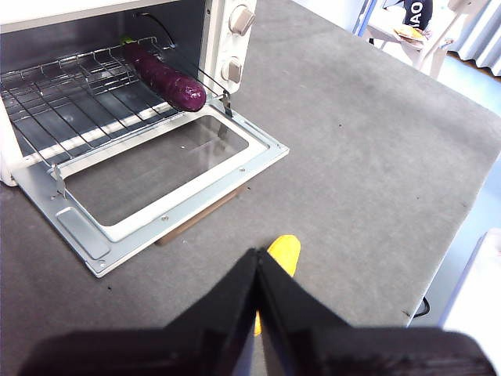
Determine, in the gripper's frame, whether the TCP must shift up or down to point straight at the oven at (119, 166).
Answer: down
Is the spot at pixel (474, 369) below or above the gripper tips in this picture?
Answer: Below.
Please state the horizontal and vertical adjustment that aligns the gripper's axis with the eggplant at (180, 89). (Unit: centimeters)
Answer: left 9.1, up 3.3
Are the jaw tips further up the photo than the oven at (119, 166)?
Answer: No.
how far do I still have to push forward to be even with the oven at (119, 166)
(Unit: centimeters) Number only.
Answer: 34.8
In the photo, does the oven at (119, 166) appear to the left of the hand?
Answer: Yes.
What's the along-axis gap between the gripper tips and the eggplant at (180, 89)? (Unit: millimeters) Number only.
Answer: 333
